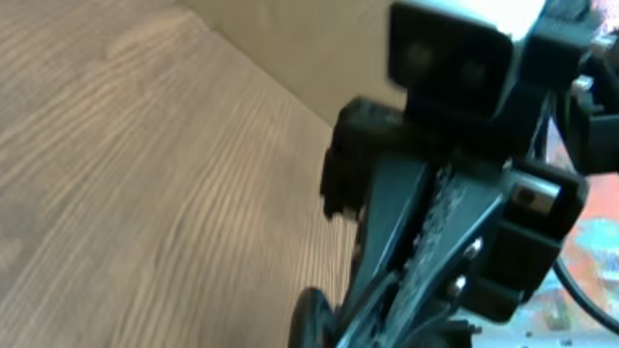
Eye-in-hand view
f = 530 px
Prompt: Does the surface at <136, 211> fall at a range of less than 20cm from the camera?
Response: no

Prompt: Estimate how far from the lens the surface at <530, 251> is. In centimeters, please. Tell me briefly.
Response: From the viewpoint of this photo, the surface at <530, 251> is 20.8cm away.

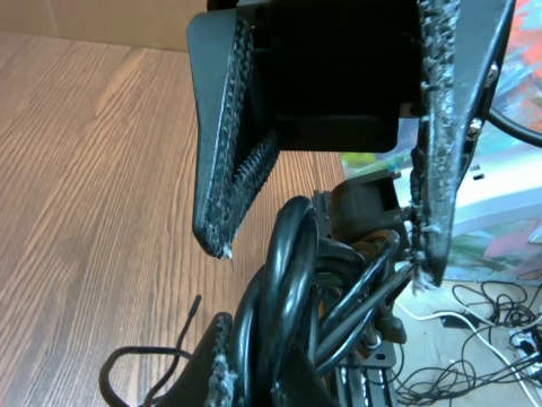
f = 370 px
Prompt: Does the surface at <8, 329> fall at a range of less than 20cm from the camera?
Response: no

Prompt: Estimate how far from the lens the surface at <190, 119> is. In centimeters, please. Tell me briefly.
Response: From the viewpoint of this photo, the surface at <190, 119> is 64.4cm away.

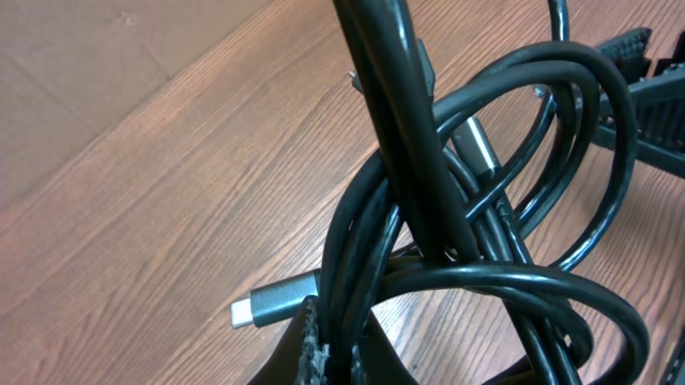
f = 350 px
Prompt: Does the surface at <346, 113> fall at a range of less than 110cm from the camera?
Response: yes

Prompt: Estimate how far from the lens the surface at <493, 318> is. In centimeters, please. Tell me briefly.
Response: From the viewpoint of this photo, the surface at <493, 318> is 34.9cm away.

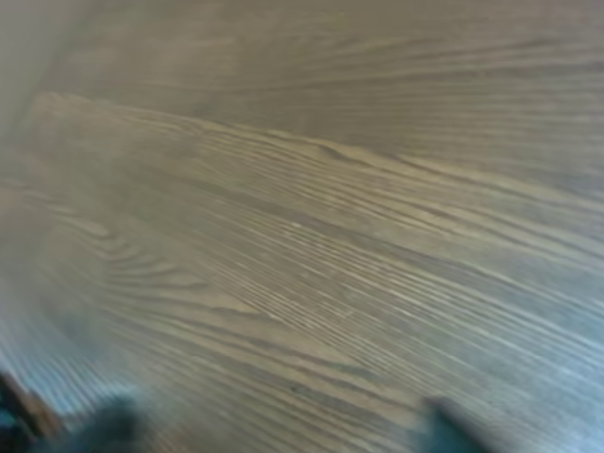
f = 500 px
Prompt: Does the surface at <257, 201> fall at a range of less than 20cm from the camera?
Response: no

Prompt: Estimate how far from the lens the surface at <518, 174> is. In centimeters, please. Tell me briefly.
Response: From the viewpoint of this photo, the surface at <518, 174> is 34.7cm away.

